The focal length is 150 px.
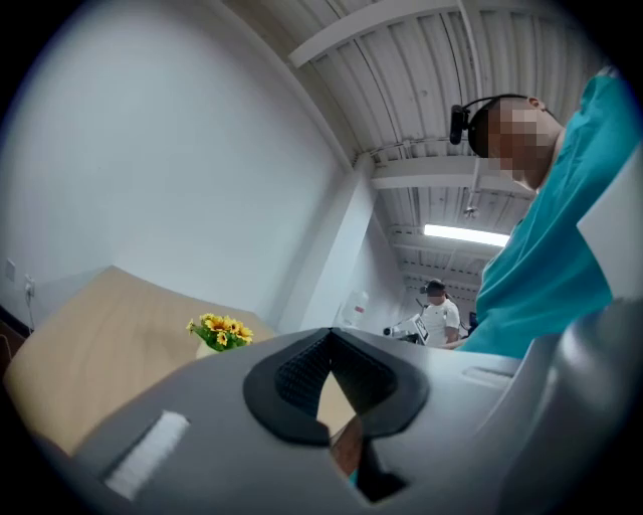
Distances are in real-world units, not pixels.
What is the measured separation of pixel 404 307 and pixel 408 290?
0.647m

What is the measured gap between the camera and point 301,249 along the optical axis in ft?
4.775

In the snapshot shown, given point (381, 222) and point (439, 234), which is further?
point (381, 222)

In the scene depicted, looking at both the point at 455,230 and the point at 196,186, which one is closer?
the point at 196,186

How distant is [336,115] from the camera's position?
1.363 m

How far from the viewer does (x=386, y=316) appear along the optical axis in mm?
4619

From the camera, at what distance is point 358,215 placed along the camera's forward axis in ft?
5.567

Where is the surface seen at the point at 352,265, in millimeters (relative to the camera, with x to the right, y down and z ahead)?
(329, 100, 1733)

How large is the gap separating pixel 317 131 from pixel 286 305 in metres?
1.811

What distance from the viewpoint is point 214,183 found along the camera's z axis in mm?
776

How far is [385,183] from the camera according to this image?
1.766 meters

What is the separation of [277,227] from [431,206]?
8.129ft

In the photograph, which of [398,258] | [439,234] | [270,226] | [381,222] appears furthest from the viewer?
[398,258]

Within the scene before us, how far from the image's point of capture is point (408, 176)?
150.3 centimetres

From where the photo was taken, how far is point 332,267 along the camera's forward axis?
1.442 metres

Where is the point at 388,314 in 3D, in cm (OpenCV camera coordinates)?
(219.6, 197.5, 475.5)

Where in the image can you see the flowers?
(219,333)

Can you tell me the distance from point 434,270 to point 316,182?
474.3cm
